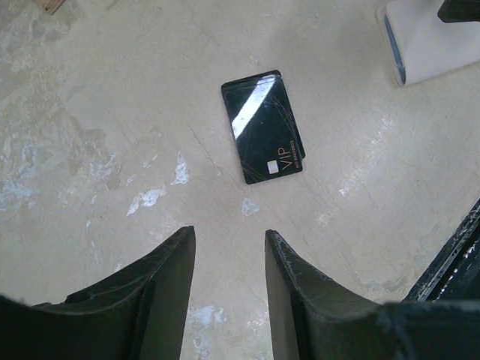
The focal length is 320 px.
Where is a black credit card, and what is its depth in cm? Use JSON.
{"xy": [266, 135], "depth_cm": 29.1}
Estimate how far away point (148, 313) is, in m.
0.073
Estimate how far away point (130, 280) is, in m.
0.084
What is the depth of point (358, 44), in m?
0.305
